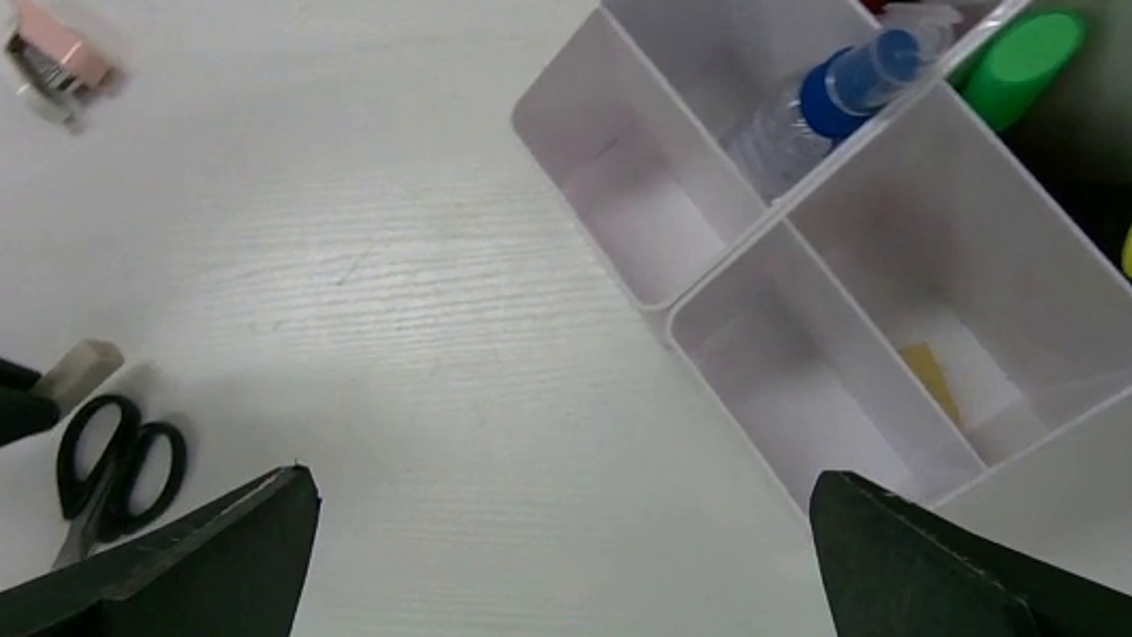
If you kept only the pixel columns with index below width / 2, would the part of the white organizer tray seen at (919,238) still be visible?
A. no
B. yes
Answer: A. no
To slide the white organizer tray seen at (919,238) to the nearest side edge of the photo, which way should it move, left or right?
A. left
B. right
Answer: B. right
